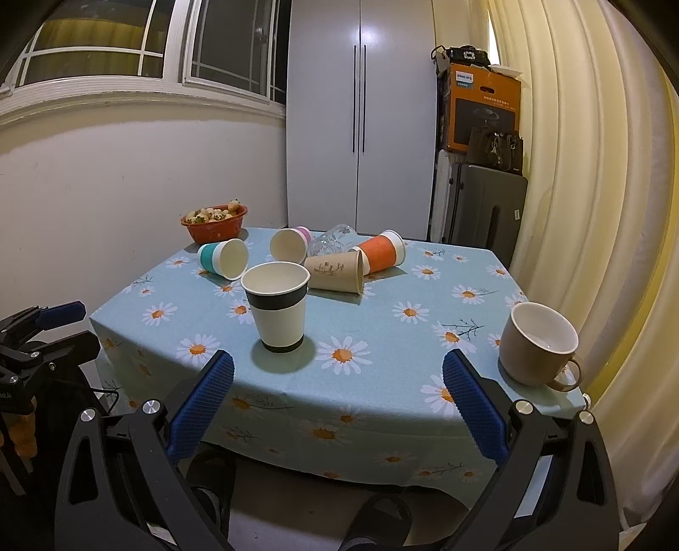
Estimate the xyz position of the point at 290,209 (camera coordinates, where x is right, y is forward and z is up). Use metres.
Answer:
(-0.338, 1.862, 0.535)

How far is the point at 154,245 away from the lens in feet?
2.510

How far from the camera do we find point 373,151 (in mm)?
1551

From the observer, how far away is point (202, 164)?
0.934 meters

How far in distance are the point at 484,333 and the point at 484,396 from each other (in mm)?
304

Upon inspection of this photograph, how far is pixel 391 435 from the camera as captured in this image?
24.1cm

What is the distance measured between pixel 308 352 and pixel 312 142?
1662 mm

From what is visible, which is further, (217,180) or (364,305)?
(217,180)

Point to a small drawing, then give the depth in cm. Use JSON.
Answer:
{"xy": [336, 271], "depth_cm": 39.4}

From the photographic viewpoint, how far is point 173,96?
24.35 inches

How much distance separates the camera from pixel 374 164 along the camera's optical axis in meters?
1.589

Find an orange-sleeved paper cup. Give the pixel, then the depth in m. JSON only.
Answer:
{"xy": [380, 254], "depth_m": 0.459}

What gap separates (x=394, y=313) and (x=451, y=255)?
295 mm

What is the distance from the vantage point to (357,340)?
32.6 cm

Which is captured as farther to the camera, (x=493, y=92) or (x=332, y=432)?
(x=493, y=92)

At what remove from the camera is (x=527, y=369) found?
218 mm

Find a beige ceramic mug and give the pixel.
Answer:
(537, 344)

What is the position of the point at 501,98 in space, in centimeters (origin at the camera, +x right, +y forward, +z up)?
(91.5, 94.9, 101.9)

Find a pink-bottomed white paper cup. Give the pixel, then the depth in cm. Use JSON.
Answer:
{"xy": [291, 245], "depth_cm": 49.8}

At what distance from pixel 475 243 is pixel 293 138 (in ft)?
4.444

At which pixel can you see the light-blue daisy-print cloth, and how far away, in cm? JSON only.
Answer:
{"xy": [382, 364], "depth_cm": 28.7}

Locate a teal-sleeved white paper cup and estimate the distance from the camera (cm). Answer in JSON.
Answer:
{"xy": [224, 260], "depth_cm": 42.9}

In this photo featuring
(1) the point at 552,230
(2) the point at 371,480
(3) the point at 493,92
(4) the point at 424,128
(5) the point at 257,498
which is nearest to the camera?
(2) the point at 371,480
